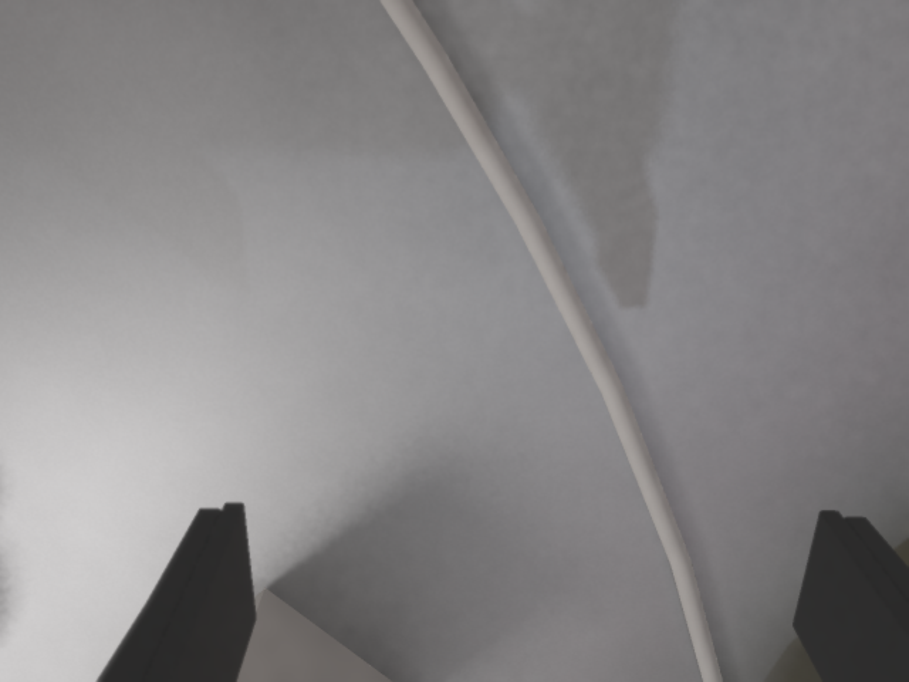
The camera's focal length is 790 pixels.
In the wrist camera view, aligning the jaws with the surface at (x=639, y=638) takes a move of 3.4 centimetres to the right and 7.4 centimetres down.
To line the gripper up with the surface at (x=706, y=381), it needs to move 4.1 centimetres to the right.
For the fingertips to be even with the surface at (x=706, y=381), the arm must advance 6.4 centimetres.
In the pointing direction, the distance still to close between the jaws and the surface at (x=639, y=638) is 6.4 centimetres.
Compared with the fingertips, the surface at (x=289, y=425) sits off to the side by 4.4 centimetres to the left.
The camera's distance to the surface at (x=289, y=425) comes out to 16.6 centimetres.
